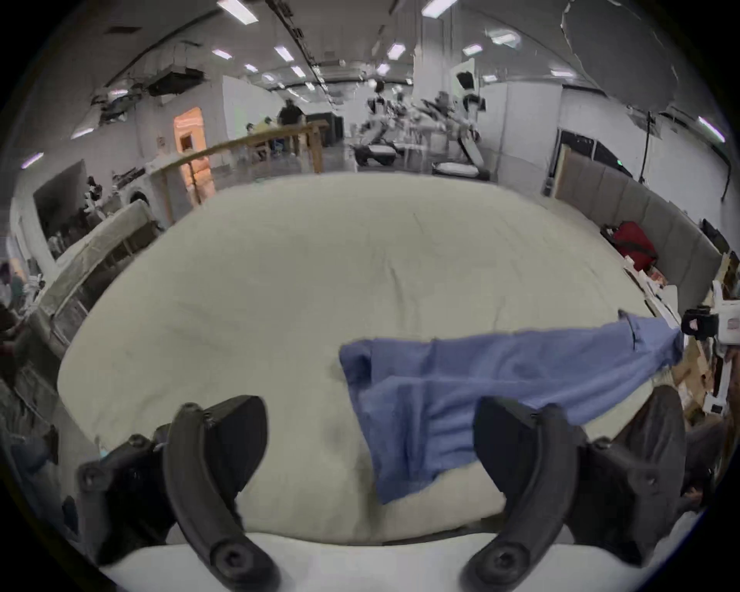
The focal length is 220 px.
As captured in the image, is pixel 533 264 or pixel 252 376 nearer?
pixel 252 376

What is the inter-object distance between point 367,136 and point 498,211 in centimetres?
342.7

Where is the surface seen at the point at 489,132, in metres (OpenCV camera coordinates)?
(1.933, -2.668, 2.552)

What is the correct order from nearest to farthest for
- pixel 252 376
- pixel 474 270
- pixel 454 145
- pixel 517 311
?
1. pixel 252 376
2. pixel 517 311
3. pixel 474 270
4. pixel 454 145

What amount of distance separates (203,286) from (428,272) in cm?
38.4

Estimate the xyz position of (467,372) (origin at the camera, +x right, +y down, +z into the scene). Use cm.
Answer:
(9.8, 7.7, 20.1)

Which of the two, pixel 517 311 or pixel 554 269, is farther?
pixel 554 269

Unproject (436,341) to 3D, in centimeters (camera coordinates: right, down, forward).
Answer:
(7.3, 4.9, 23.2)

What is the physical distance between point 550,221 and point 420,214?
57.3cm

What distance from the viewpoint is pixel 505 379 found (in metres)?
0.19

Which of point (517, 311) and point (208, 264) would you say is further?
point (208, 264)

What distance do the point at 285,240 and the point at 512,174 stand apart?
3430 millimetres

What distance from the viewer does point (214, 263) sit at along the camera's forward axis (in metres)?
0.37

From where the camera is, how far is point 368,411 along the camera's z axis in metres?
0.17

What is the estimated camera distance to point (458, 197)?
681mm

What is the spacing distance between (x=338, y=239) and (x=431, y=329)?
0.26 metres

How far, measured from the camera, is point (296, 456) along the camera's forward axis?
0.14 m

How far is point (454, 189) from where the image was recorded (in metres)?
0.78

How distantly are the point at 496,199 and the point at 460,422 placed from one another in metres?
0.88

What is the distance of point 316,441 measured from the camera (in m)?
0.16

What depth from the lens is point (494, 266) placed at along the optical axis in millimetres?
352

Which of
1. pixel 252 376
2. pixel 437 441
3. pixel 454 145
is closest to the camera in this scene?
pixel 437 441

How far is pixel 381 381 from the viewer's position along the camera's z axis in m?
0.19
